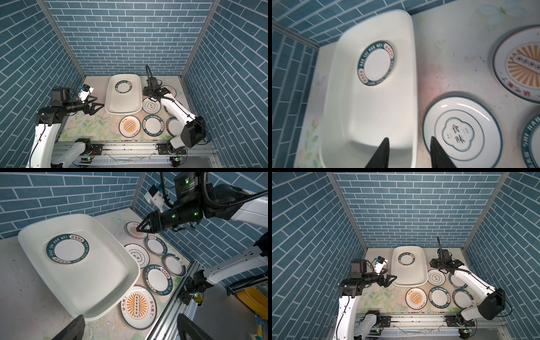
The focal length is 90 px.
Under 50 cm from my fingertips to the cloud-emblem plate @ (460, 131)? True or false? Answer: true
